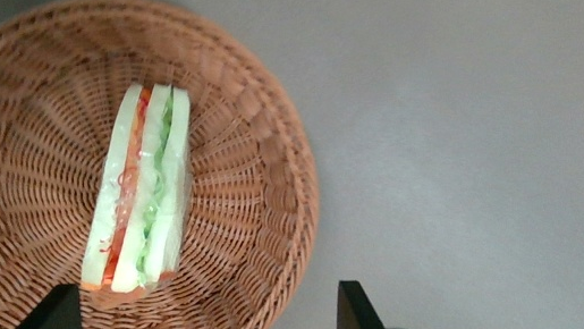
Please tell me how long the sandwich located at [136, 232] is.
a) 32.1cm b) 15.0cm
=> b) 15.0cm
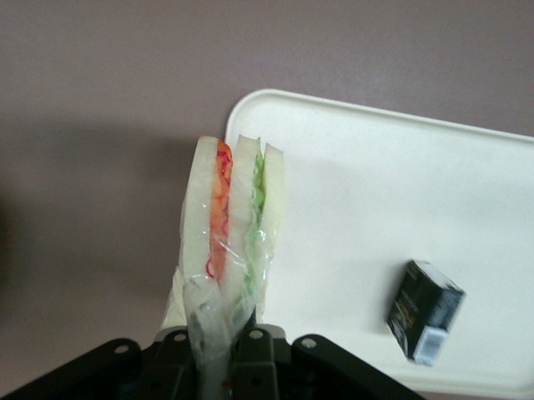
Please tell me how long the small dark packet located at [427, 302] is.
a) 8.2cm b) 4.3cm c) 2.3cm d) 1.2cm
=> a) 8.2cm
